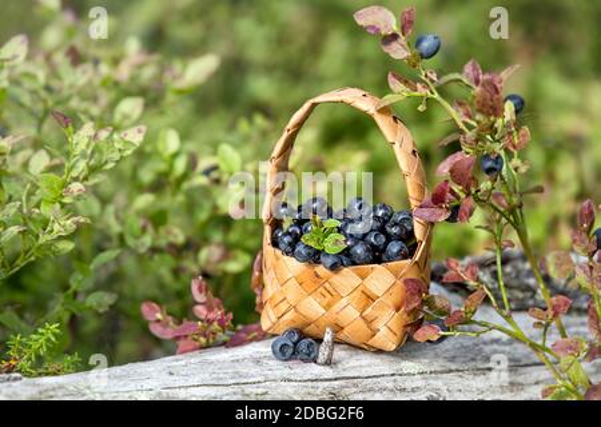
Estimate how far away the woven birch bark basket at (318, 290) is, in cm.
76.8
